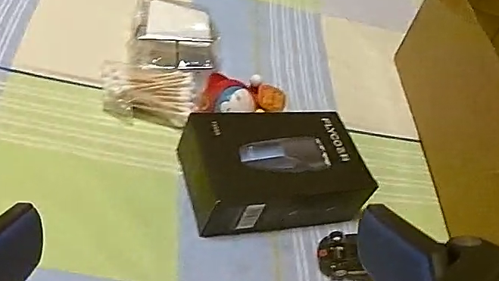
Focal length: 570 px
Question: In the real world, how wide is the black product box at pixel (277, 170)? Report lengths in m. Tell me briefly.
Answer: 0.084 m or so.

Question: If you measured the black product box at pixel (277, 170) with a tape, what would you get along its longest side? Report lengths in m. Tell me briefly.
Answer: Approximately 0.131 m.

